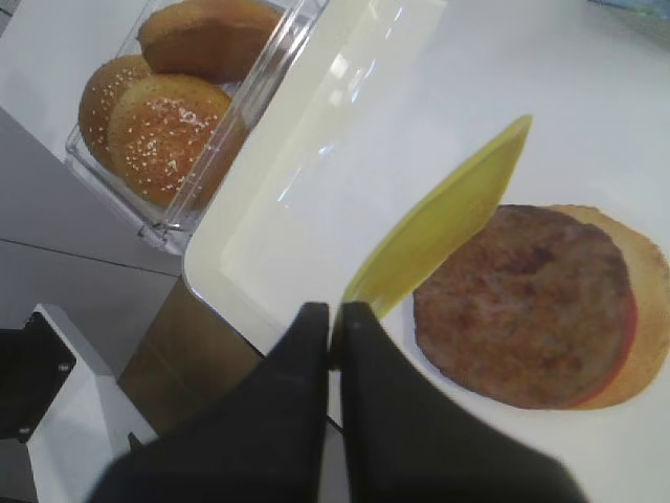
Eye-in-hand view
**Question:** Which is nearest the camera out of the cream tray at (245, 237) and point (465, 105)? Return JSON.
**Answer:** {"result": "point (465, 105)"}

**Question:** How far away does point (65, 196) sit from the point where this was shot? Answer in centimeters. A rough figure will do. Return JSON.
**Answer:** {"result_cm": 112}

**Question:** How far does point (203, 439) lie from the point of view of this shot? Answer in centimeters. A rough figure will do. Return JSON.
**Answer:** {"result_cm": 6}

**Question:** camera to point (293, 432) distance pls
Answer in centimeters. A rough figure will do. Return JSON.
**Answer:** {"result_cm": 6}

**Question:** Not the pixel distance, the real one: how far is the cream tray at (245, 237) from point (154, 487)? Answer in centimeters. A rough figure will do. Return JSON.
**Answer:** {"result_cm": 30}

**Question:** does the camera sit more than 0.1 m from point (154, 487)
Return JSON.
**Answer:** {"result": false}

